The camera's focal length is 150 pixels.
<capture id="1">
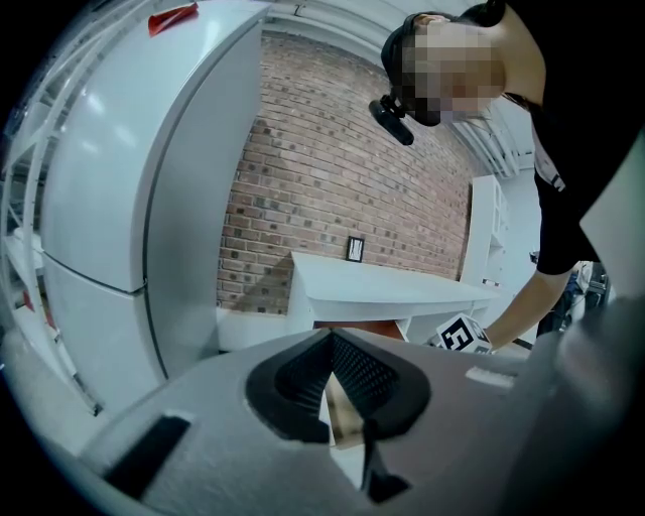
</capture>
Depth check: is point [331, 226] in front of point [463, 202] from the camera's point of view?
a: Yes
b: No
a
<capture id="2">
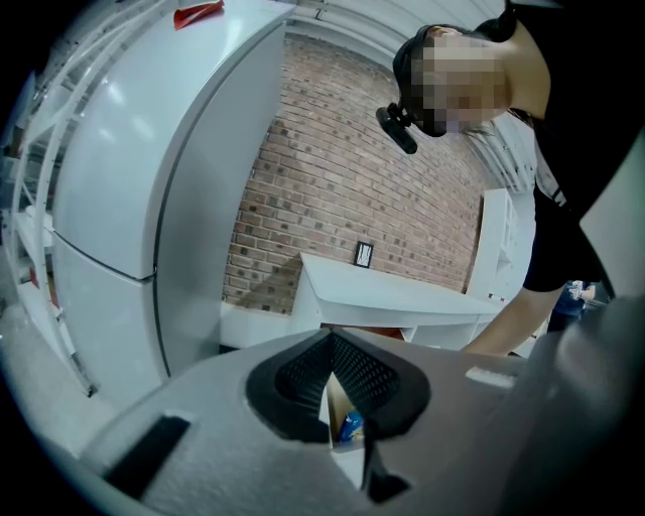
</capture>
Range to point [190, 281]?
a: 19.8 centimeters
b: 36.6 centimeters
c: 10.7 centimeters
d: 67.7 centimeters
b
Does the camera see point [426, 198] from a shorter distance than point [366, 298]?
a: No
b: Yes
a
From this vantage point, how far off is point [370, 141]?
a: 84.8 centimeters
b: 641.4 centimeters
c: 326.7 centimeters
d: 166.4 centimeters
a
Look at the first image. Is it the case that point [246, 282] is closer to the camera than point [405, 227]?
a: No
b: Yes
b
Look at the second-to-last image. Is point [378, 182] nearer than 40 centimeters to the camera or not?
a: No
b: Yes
a
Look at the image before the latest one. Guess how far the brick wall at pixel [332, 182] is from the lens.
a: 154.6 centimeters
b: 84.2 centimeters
b
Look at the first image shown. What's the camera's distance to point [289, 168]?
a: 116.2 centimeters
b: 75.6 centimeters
b
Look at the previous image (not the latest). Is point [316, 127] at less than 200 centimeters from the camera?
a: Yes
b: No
a
